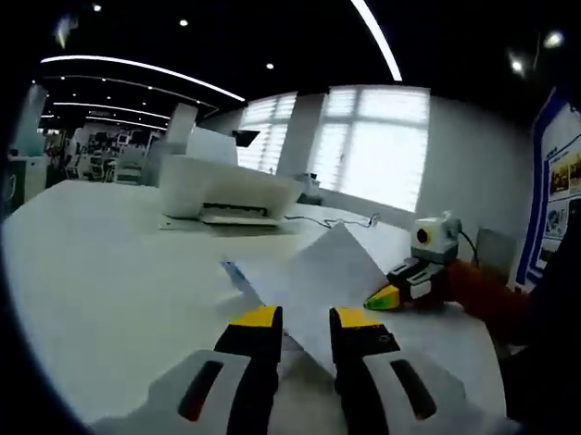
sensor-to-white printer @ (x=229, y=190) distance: 50.8 centimeters
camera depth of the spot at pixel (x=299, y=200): 250.9 centimeters
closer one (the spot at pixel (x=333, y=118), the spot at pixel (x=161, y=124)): The spot at pixel (x=333, y=118)
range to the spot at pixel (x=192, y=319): 14.7 centimeters
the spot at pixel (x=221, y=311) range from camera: 17.4 centimeters
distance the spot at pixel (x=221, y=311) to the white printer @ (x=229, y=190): 38.6 centimeters
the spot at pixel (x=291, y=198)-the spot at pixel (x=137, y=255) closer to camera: The spot at pixel (x=137, y=255)
